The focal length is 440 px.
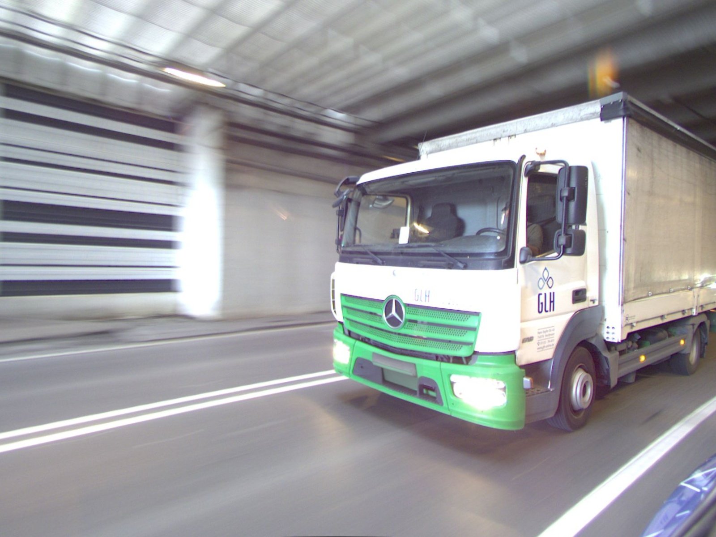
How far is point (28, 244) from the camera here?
859 centimetres

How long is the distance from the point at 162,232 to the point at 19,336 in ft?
12.7

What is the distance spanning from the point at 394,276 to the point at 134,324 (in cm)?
672

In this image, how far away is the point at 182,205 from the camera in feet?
35.3

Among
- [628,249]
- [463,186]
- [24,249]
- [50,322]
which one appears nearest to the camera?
[628,249]

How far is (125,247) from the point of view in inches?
388

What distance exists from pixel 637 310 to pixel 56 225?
10103mm

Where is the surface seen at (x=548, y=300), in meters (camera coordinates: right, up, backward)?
(1.57, -0.25, -3.75)

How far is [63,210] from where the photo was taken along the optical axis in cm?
900

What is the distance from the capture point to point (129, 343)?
746 centimetres

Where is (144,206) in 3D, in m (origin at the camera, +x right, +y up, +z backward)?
(-4.99, 1.38, -10.12)

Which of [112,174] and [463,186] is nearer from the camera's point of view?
[463,186]

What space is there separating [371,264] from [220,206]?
617cm

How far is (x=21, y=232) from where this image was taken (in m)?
8.48

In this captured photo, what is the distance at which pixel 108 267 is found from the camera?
963 centimetres

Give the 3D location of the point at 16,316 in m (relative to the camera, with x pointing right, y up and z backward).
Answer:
(-6.71, -0.90, -8.43)

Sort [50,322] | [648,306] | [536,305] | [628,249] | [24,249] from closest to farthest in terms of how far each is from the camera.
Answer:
[536,305], [628,249], [648,306], [50,322], [24,249]

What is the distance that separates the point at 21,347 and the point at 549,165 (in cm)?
784

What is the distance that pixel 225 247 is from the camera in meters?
9.90

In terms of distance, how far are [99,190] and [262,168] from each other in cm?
361

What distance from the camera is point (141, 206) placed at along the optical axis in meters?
10.1

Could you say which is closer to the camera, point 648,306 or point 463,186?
point 648,306
